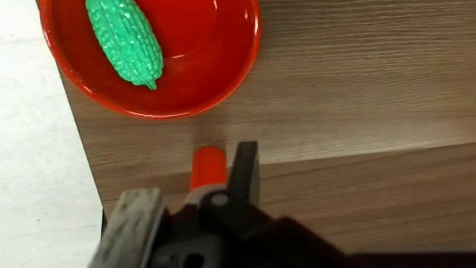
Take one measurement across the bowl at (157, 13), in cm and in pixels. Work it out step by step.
True size ≈ 15.5 cm
Edges: (42, 23), (257, 5)
Size in the image = √((257 − 42)² + (23 − 5)²) = 216 px
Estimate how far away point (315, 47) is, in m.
0.392
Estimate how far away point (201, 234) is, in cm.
11.1
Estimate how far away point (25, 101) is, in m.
1.034
